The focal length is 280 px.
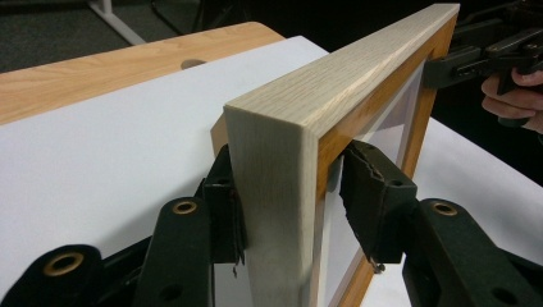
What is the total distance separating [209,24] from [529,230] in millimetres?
1618

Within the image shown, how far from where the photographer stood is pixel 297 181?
6.4 centimetres

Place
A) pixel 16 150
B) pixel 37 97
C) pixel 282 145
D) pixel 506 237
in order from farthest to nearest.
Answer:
pixel 506 237 → pixel 37 97 → pixel 16 150 → pixel 282 145

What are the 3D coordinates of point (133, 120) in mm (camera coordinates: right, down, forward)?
(-143, -34, 288)

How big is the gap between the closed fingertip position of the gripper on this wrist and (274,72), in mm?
355

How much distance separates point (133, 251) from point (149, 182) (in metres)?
0.196

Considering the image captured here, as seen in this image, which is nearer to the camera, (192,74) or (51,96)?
(51,96)

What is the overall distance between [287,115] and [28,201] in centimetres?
23.8

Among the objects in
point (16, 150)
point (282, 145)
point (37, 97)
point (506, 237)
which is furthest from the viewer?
point (506, 237)

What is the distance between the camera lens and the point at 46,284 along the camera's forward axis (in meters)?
0.051

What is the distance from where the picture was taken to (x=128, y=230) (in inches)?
8.38

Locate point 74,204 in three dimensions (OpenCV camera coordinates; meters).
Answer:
(-0.152, 0.039, 0.214)

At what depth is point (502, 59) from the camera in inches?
8.40

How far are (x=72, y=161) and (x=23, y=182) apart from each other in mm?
35

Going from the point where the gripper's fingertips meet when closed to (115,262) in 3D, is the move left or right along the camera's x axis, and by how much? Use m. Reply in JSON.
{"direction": "left", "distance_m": 0.044}

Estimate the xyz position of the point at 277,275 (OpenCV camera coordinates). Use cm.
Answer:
(0.2, 3.7, 8.5)

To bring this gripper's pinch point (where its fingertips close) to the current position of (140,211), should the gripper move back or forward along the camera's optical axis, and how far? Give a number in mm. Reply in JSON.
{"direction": "forward", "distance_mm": 112}

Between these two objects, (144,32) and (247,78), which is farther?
(144,32)

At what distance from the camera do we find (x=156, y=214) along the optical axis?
22.8 cm

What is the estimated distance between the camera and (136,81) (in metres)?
0.359

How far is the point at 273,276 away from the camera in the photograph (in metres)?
0.086

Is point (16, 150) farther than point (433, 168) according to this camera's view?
No

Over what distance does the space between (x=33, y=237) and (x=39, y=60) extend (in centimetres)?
137.7

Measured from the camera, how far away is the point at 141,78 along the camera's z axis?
36.4 cm

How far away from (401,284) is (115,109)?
0.331m

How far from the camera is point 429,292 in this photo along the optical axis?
0.062 metres

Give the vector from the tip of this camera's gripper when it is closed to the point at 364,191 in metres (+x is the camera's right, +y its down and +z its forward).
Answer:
(0.017, 0.003, -0.033)
